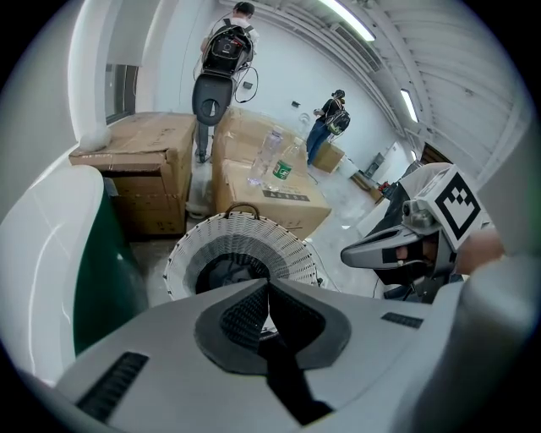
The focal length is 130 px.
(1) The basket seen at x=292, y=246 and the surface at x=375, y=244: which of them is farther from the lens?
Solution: It would be the basket seen at x=292, y=246.
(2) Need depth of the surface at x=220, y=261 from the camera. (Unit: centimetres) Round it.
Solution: Estimated at 58 centimetres.
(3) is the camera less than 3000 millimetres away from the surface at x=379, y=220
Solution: Yes.
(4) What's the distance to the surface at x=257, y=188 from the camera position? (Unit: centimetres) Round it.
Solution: Its depth is about 49 centimetres.
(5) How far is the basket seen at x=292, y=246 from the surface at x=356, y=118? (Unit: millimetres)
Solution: roughly 4128 millimetres
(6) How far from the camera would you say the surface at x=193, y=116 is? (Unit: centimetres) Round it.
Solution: Somewhere near 66 centimetres.
